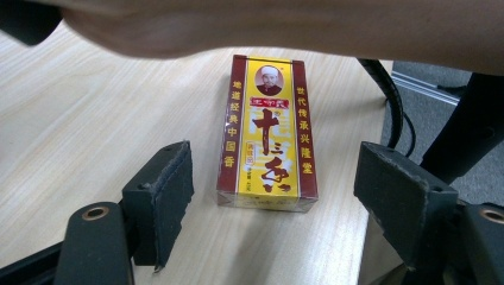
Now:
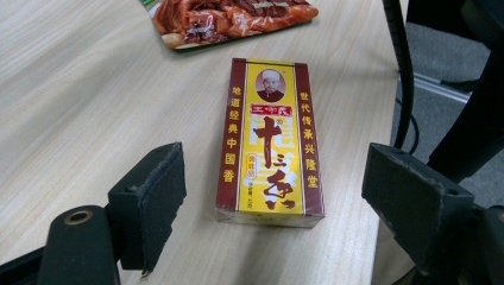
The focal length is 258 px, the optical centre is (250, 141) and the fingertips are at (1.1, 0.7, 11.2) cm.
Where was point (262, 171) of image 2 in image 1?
[260, 158]
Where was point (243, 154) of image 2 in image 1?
[242, 142]
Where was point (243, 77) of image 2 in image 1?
[243, 72]
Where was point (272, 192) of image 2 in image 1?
[270, 177]
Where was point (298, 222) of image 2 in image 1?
[294, 206]
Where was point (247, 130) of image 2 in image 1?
[247, 120]
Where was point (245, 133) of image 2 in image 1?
[245, 123]
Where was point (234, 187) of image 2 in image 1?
[234, 171]
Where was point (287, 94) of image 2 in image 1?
[284, 88]
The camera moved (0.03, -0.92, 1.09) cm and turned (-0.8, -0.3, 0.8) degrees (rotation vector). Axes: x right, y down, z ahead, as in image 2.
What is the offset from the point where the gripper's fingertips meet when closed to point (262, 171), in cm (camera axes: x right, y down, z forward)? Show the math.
Same point in image 1: (260, 158)
Lens distortion: small
Corrected for the turn = (260, 158) rotated by (0.8, 0.3, -0.8) degrees = (262, 154)
Disparity in y = 154 - 171 = -17 px
Pixels from centre = 154 - 141 = 13 px
Depth = (focal length · move down - pixels from centre · move ahead) / disparity = (258 · (-0.92) - 13 · 1.09) / (-17) = (-237.36 - 14.17) / (-17) = -251.53 / (-17) = 14.8 cm
Right of the camera = (x - centre x) · depth / focal length = (262 - 250) · 14.8 / 258 = 0.7 cm
Down from the camera = (y - centre y) · depth / focal length = (171 - 141) · 14.8 / 258 = 1.7 cm
Offset = (right, down, depth) - fingertips = (0.7, 1.7, 14.8) - (1.1, 0.7, 11.2) = (-0.4, 1.0, 3.6) cm
Between the fingers? no
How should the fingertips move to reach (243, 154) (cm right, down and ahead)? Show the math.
Same point in image 1: (242, 142)
Lens distortion: small
Corrected for the turn = (242, 142) rotated by (0.8, 0.3, -0.8) degrees = (243, 138)
Disparity in y = 138 - 154 = -16 px
Pixels from centre = 138 - 141 = -3 px
Depth = (focal length · move down - pixels from centre · move ahead) / disparity = (258 · (-0.92) - (-3) · 1.09) / (-16) = (-237.36 - (-3.27)) / (-16) = -234.09 / (-16) = 14.6 cm
Right of the camera = (x - centre x) · depth / focal length = (243 - 250) · 14.6 / 258 = -0.4 cm
Down from the camera = (y - centre y) · depth / focal length = (154 - 141) · 14.6 / 258 = 0.7 cm
Offset = (right, down, depth) - fingertips = (-0.4, 0.7, 14.6) - (1.1, 0.7, 11.2) = (-1.5, 0.0, 3.4) cm
Between the fingers? no
